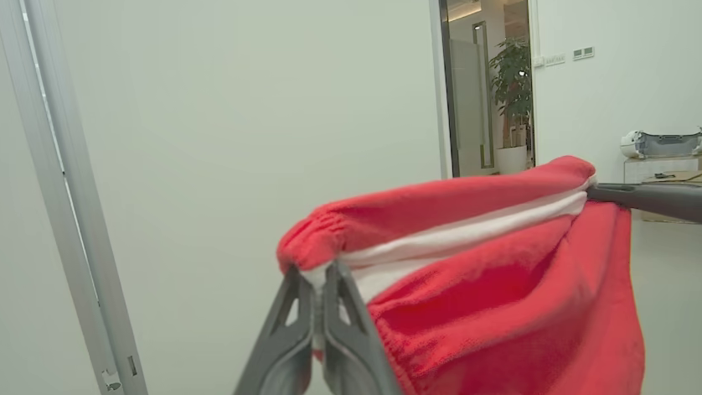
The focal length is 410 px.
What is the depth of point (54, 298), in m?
0.588
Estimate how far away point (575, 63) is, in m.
3.487
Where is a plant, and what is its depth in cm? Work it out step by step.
Pixel: (510, 82)
Edge pixels: (508, 39), (513, 146)
Apparent span = sqrt((513 - 508)^2 + (146 - 39)^2) = 107 px
True span: about 107.0 cm
Depth = focal length * true span / apparent span = 410 * 107.0 / 107 = 410.0 cm
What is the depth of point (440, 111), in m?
1.202
